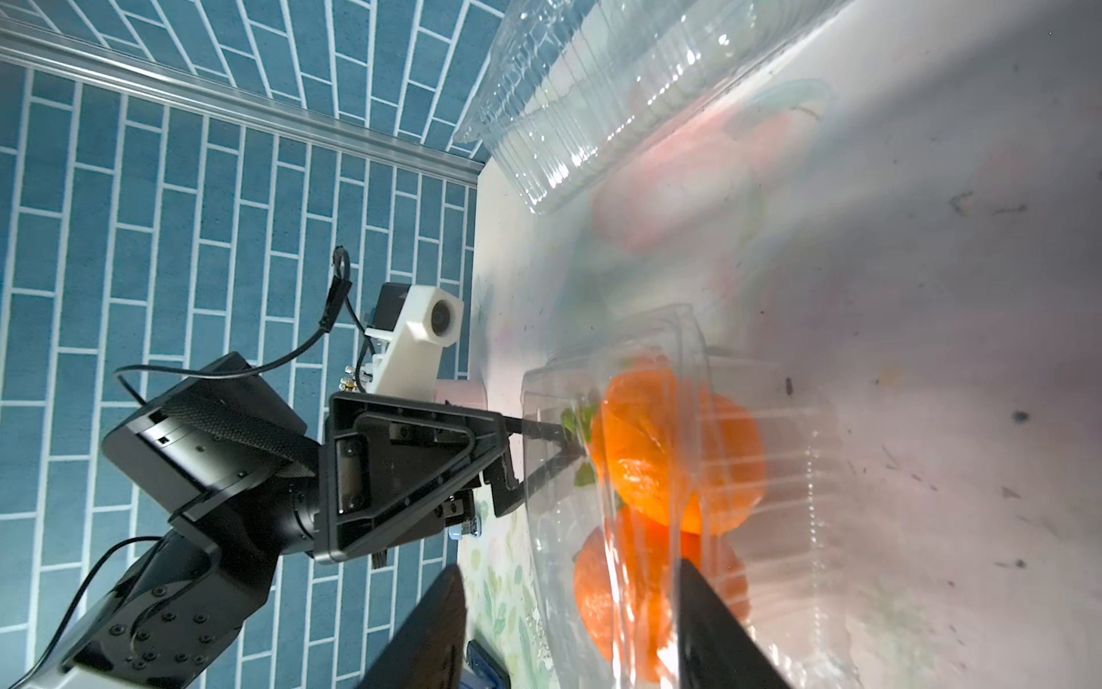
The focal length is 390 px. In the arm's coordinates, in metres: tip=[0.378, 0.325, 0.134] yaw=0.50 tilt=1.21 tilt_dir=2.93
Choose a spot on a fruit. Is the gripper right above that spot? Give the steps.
Fruit: pixel (633, 649)
Where the gripper would land: (839, 530)
Error right in the image ≈ -0.010 m
Error up in the image ≈ -0.025 m
Image right, in the arm's axes = (cos(yaw), sin(yaw)) = (cos(0.50), sin(0.50)) = (0.878, 0.479)
Image up, in the arm's axes = (-sin(yaw), cos(yaw)) = (-0.479, 0.878)
Move = error right * image right + error up * image up = -0.010 * (0.878, 0.479) + (-0.025) * (-0.479, 0.878) = (0.003, -0.027) m
Target = tip + move = (0.378, 0.325) + (0.003, -0.027) = (0.381, 0.298) m
Length of the move = sqrt(0.003^2 + (-0.027)^2) = 0.027 m
Lined up (within 0.02 m)? 0.027 >= 0.02, so no
